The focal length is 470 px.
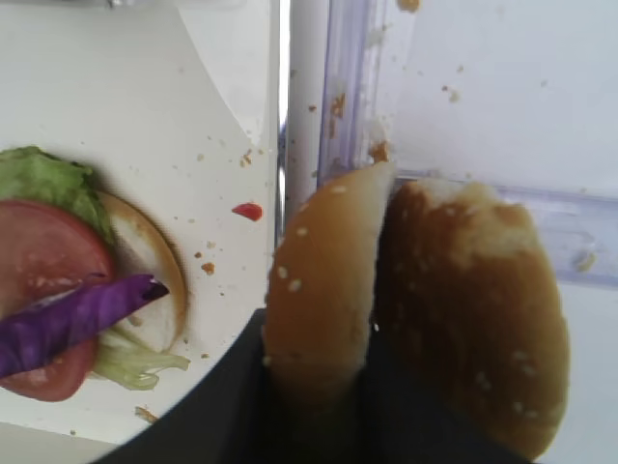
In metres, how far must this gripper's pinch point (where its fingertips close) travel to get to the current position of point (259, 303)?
0.089

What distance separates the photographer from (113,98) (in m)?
0.178

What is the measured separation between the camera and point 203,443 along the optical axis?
65 mm

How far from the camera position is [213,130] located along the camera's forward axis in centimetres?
17.7

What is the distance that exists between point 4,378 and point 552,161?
227mm

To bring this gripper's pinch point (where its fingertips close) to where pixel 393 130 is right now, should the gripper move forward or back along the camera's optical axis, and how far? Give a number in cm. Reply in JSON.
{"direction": "forward", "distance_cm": 5.0}

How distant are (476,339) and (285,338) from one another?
0.040 metres

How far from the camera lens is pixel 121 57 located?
6.76 inches

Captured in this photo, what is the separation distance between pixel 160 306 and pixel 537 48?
16.8 centimetres

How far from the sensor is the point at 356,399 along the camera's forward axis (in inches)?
3.20

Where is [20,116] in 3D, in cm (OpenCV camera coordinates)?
(-11.4, -4.0, 18.7)

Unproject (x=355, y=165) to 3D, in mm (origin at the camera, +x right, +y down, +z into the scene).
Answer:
(16, -19, 176)

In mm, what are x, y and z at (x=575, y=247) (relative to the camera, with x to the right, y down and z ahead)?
(97, 11, 176)

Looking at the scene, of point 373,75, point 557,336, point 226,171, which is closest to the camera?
point 557,336

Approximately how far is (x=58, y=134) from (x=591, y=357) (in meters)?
0.231

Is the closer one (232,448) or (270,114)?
(232,448)

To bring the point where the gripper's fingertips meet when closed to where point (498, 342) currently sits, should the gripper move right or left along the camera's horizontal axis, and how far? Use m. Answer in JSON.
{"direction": "right", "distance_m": 0.037}

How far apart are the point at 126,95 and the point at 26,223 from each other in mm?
58

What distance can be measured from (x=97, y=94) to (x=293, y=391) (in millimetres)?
145

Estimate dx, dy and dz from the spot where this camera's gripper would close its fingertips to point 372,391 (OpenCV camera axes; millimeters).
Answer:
(10, -4, -39)

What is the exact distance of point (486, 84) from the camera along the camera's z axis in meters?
0.159

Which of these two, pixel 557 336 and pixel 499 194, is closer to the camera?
pixel 557 336

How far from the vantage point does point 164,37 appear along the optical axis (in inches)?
6.55

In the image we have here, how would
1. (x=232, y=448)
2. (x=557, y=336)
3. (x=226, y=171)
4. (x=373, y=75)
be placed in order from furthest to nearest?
(x=226, y=171), (x=373, y=75), (x=557, y=336), (x=232, y=448)

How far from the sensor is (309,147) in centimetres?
17.6

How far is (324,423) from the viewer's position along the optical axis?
8.4 centimetres
